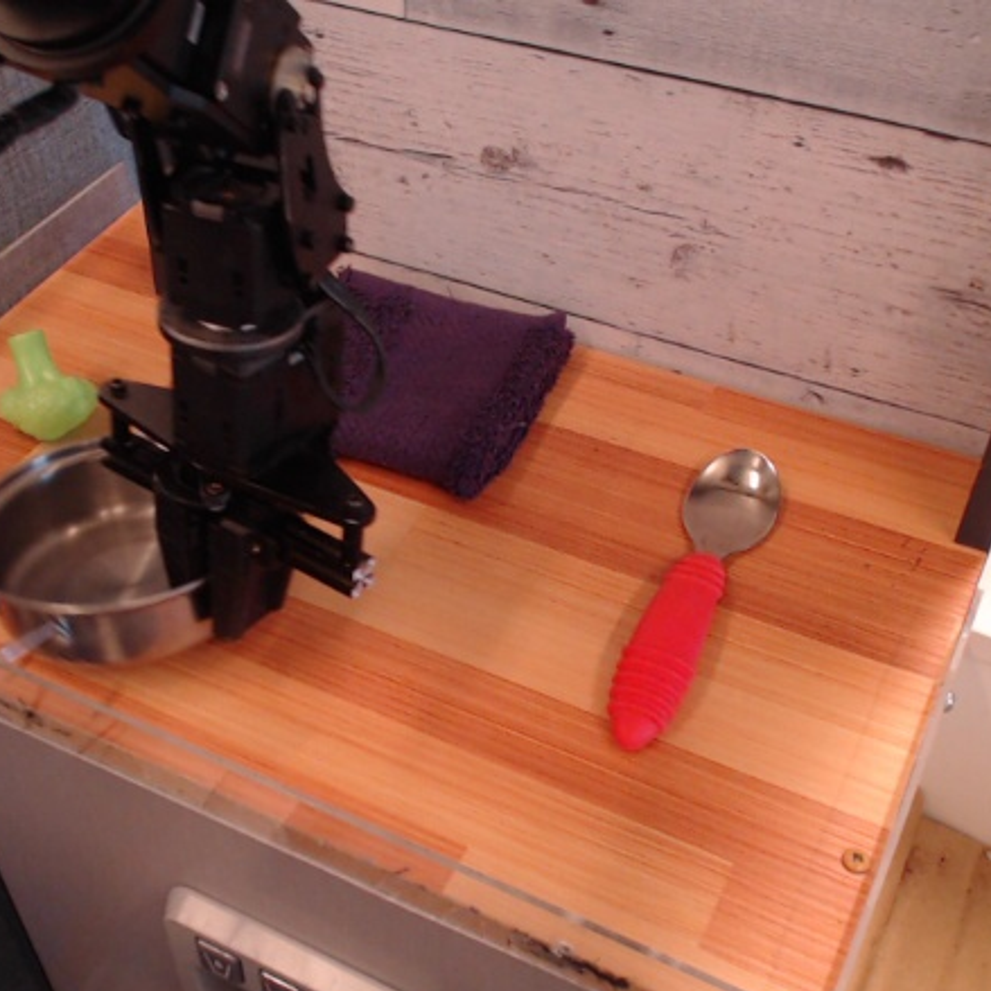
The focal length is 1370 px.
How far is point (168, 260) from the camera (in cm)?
36.2
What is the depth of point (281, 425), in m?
0.398
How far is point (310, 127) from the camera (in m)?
0.342
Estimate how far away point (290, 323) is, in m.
0.373
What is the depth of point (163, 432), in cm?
40.7
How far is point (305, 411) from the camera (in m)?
0.406
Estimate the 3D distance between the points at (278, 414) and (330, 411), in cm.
2.7
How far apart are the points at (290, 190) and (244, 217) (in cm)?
1.5
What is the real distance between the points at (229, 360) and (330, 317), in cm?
3.9
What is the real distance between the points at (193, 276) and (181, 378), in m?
0.035
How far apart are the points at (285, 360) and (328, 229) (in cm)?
3.9
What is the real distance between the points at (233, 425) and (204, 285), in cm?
4.1
